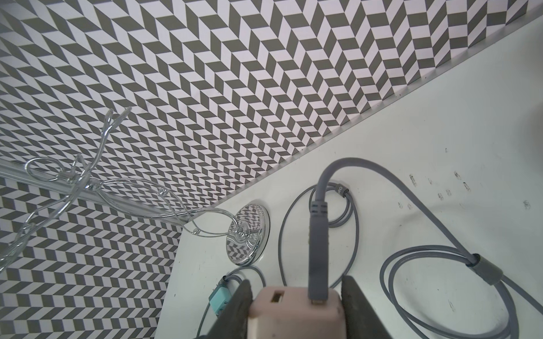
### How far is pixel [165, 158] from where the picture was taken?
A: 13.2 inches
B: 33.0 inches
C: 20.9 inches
C

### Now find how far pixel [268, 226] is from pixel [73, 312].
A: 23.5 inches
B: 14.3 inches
A

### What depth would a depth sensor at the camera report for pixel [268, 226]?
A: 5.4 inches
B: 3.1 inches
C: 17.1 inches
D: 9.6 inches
C

